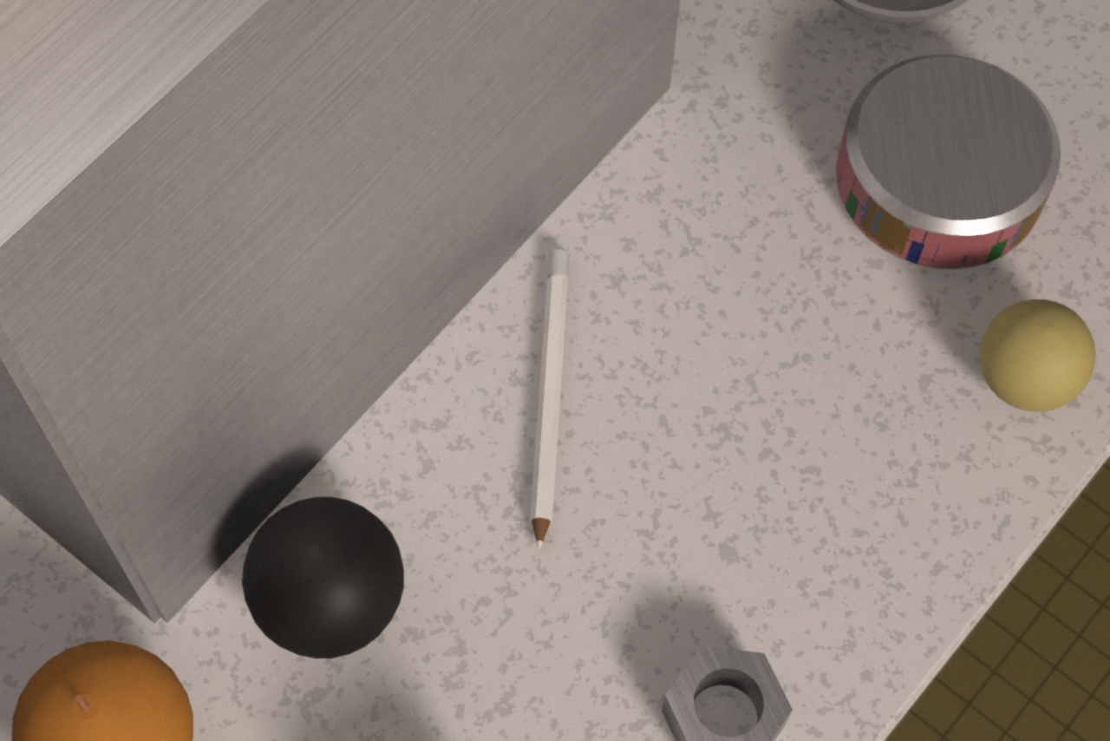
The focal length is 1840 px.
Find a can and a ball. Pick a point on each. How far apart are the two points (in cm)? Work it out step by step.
Can: pixel (947, 161), depth ~ 72.2 cm
Ball: pixel (1037, 355), depth ~ 67.9 cm
Difference in the image plane ~ 8.0 cm
Depth difference = 72.2 - 67.9 = 4.3 cm
Total distance = sqrt(difference in the image plane**2 + depth difference**2) = sqrt(8.0**2 + 4.3**2) = 9.1 cm
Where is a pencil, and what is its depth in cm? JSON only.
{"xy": [549, 394], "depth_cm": 70.6}
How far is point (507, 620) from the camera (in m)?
0.674
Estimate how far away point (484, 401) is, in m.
0.713
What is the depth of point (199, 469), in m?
0.614
